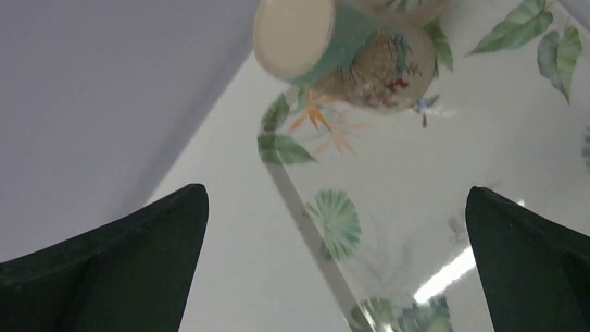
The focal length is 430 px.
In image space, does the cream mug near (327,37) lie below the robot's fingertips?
No.
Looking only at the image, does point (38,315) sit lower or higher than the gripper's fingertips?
Lower.
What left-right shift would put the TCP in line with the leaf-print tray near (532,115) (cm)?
Right 14.7 cm.
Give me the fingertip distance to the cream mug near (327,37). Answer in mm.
Around 143 mm.
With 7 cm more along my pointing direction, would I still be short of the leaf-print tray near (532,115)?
Yes.
